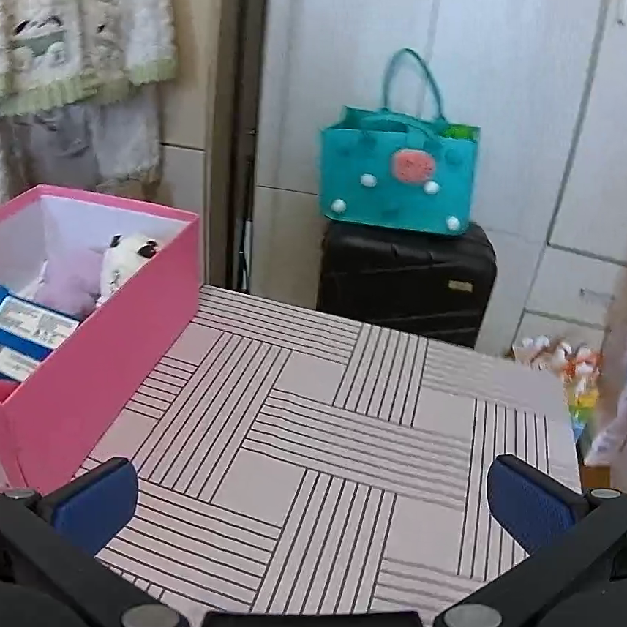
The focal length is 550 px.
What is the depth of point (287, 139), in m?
1.170
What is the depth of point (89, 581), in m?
0.062
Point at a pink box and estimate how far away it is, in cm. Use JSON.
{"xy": [31, 440], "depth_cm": 30.8}
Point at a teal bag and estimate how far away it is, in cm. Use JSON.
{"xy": [392, 170], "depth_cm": 98.3}
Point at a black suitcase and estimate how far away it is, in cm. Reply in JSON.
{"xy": [413, 282], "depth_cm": 105.4}
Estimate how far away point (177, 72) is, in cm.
123.0
